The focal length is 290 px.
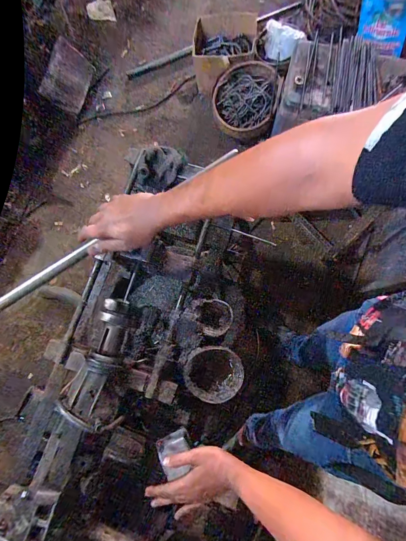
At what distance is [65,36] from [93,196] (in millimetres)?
813

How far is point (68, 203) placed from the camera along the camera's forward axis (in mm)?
1494

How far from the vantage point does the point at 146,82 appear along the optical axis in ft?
5.45

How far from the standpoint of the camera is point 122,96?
167.7 cm

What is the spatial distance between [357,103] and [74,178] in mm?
1335

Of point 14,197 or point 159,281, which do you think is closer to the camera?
point 159,281

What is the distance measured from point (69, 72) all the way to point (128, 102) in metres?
0.32

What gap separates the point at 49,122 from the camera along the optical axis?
1541 mm

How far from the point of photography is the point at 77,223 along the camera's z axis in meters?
1.46

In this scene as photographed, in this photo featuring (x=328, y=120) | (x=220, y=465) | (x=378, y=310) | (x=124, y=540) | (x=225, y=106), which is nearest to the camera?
(x=328, y=120)

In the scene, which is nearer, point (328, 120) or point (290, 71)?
point (328, 120)

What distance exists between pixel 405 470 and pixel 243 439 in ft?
3.03

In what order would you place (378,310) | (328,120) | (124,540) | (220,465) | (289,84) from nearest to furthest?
1. (328,120)
2. (220,465)
3. (378,310)
4. (124,540)
5. (289,84)

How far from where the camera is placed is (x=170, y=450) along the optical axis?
0.60 m

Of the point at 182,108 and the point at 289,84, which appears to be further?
the point at 182,108

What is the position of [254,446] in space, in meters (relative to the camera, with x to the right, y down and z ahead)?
(0.194, 0.661, 1.087)

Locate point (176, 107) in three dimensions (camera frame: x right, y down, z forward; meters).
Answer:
(-0.143, -0.889, 1.585)

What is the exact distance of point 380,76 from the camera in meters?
1.11

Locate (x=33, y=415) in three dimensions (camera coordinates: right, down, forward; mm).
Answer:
(-641, 549, 1100)

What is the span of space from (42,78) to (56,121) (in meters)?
0.20

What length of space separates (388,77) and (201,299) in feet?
3.76

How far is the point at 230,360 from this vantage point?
645mm

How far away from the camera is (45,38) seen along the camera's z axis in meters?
1.43
